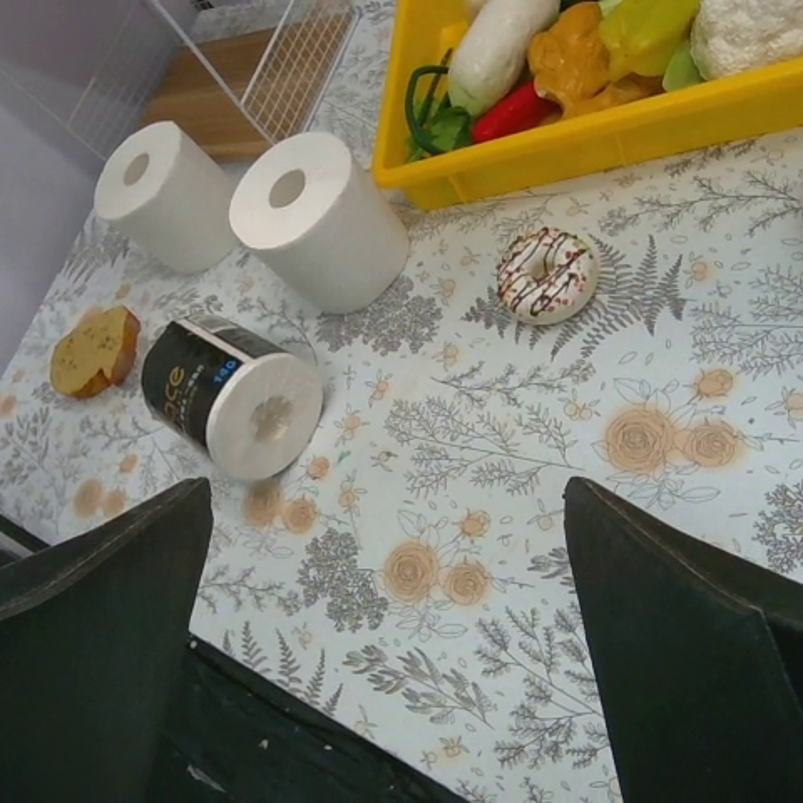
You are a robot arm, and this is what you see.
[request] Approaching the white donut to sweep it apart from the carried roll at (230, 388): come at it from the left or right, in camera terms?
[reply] Left.
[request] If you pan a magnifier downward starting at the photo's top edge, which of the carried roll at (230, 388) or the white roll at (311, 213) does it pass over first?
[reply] The white roll.
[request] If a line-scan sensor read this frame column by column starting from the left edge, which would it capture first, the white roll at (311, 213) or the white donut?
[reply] The white roll.
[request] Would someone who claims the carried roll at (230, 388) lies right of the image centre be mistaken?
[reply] Yes.
